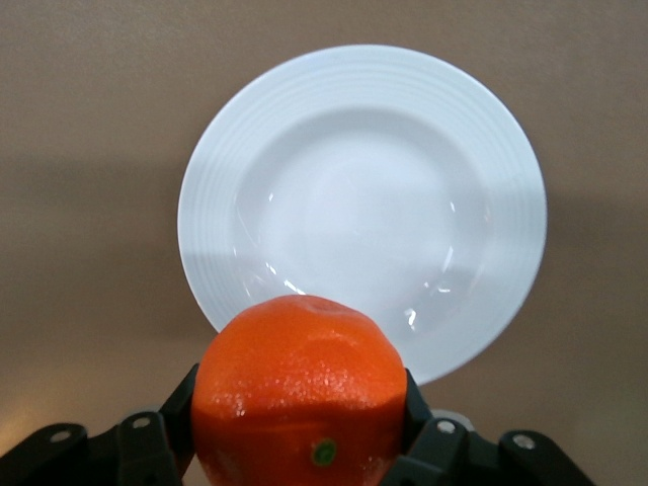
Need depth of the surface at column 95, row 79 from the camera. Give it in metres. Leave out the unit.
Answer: 0.236
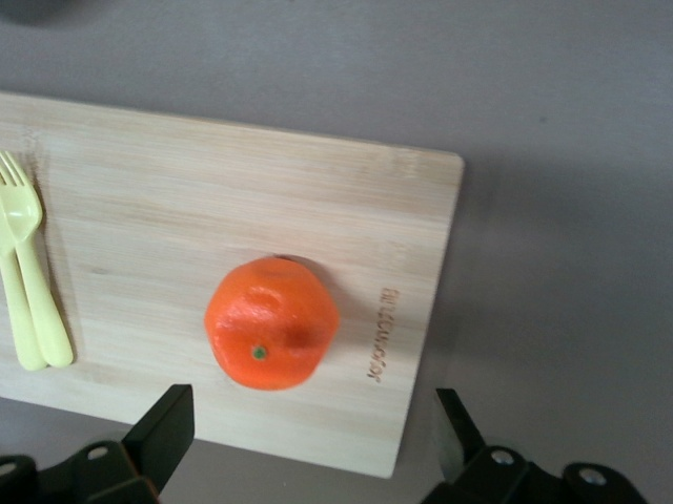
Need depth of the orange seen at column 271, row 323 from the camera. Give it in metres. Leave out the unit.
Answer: 0.212
